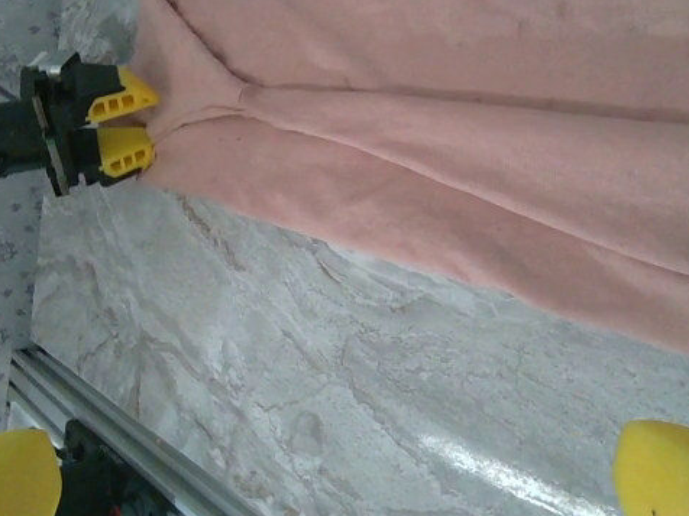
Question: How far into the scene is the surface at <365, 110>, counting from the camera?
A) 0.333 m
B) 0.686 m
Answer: A)

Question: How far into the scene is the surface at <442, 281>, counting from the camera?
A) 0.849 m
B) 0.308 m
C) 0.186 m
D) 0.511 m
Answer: B)

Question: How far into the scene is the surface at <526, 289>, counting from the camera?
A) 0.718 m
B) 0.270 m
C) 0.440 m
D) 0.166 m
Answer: B)

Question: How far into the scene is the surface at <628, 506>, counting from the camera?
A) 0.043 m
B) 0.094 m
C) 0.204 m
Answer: B)

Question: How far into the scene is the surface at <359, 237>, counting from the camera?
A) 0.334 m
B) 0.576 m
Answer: A)

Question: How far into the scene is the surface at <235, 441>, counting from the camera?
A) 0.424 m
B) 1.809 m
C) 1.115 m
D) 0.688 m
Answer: A)

